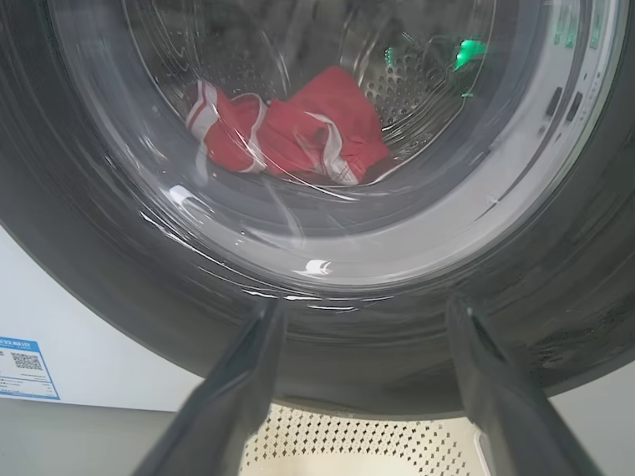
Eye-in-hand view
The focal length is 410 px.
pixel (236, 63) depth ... 0.375 metres
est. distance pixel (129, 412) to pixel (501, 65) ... 0.563 metres
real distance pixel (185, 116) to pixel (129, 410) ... 0.380 metres
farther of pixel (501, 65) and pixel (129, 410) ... Pixel (129, 410)
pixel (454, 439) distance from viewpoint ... 0.451 metres
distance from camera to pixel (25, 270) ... 0.380 metres
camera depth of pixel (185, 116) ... 0.377 metres
